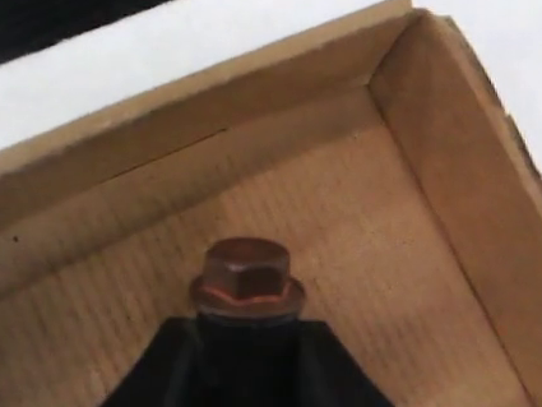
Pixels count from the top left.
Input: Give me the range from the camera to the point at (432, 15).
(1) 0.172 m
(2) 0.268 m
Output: 1
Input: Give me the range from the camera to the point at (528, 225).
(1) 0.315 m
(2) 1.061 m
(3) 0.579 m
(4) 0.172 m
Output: 4
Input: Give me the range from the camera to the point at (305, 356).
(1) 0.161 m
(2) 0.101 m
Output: 2
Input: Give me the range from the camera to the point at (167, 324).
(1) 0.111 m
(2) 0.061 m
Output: 1
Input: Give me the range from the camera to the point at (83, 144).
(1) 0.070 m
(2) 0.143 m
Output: 2
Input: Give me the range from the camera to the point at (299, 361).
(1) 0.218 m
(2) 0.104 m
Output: 2
